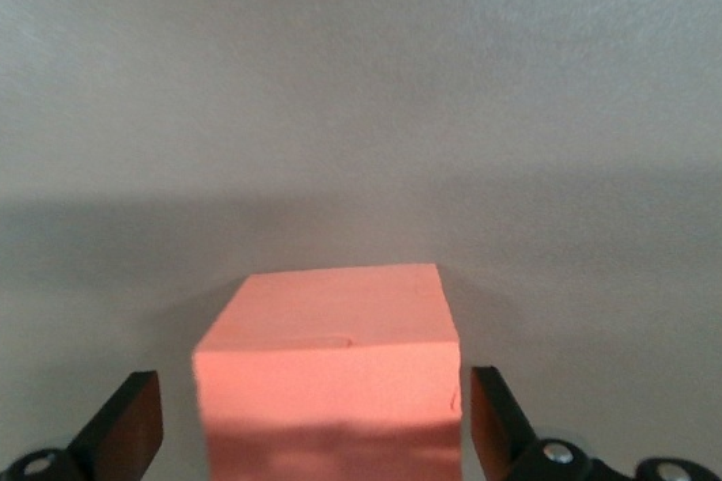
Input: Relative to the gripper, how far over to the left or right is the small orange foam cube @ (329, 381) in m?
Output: 0.005 m right
